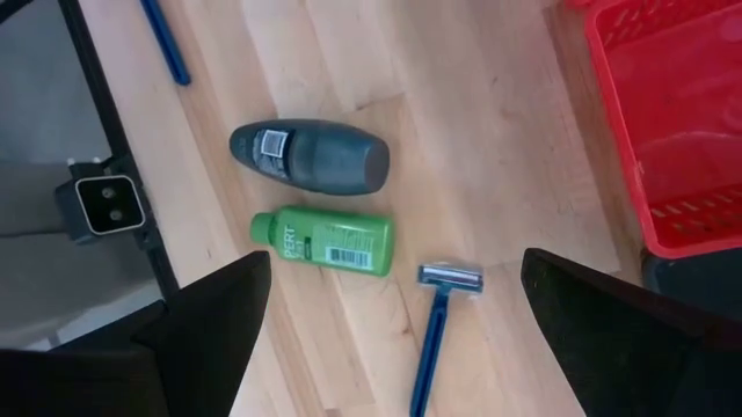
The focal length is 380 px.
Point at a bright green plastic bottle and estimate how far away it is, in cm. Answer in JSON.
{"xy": [343, 241], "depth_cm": 23.8}
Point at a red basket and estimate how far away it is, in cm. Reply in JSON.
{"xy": [666, 42], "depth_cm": 19.4}
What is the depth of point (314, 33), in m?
0.25
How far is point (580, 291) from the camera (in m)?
0.09
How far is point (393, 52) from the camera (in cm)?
23.8
